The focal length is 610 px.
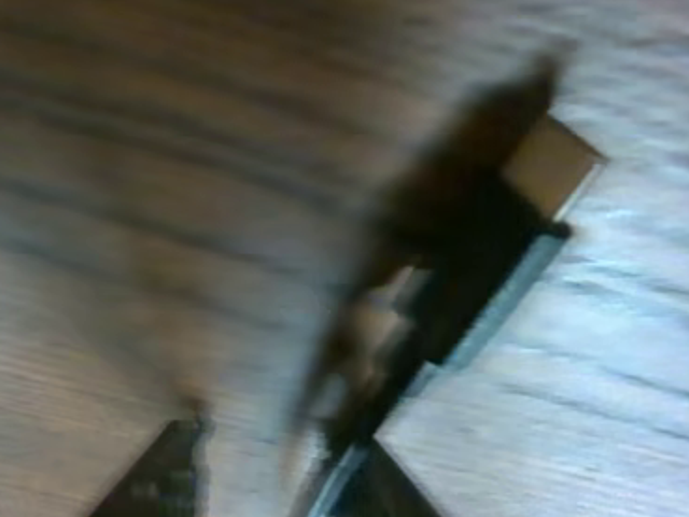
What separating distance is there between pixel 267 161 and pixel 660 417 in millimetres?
83

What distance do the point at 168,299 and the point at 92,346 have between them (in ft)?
0.065

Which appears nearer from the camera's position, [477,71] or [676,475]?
[477,71]

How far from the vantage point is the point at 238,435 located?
4.69 inches

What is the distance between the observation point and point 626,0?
0.200ft

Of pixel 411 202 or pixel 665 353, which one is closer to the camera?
pixel 411 202

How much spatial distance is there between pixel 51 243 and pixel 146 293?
0.052 feet

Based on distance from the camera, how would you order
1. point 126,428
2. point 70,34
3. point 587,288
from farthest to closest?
point 126,428 → point 587,288 → point 70,34

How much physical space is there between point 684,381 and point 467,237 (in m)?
0.051

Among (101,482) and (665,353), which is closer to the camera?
(665,353)

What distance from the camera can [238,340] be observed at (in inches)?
3.88

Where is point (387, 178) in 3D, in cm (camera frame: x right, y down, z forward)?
(0.5, -1.0, 7.5)

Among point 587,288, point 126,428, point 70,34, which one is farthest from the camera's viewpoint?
point 126,428

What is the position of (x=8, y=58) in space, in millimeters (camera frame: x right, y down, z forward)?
(-38, -23, 63)

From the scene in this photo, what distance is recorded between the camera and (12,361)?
10.3 cm

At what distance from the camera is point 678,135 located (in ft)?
0.236

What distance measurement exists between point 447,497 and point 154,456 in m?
0.078

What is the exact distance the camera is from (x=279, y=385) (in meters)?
0.107

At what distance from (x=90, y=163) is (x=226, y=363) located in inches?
1.71

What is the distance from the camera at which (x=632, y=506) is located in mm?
135

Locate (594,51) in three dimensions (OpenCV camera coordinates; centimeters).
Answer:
(2.6, -2.1, 6.5)

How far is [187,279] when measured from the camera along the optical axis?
88mm

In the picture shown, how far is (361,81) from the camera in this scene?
6.6 centimetres
